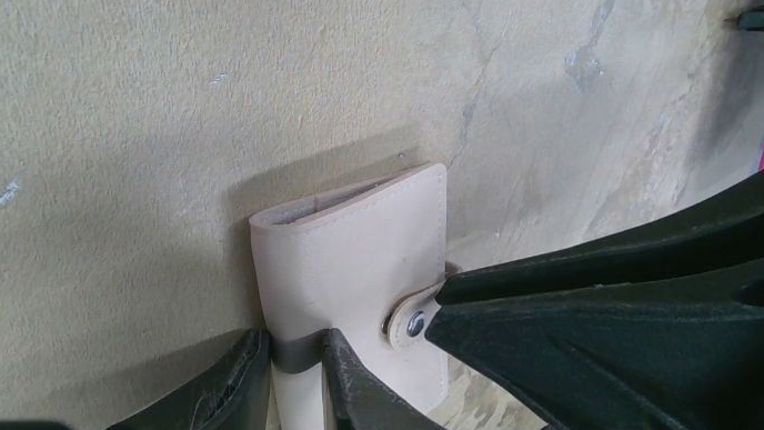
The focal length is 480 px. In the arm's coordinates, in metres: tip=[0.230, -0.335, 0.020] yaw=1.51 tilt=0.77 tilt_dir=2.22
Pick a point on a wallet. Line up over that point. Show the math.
Wallet: at (347, 243)
Going straight down, the gripper lands at: (295, 339)
Offset right in the image ~ 0.013 m
Offset up in the image ~ 0.031 m
Image right, in the arm's axes = (cos(yaw), sin(yaw)) = (cos(1.51), sin(1.51)) = (0.061, 0.998)
Image up, in the arm's axes = (-sin(yaw), cos(yaw)) = (-0.998, 0.061)
Move = offset right * image right + offset up * image up = 0.013 * (0.061, 0.998) + 0.031 * (-0.998, 0.061) = (-0.030, 0.015) m
Target = tip + move = (0.230, -0.335) + (-0.030, 0.015) = (0.200, -0.320) m
Length of the move = sqrt((-0.030)**2 + 0.015**2) = 0.034 m
Lined up already (within 0.02 m)? 0.034 >= 0.02, so no
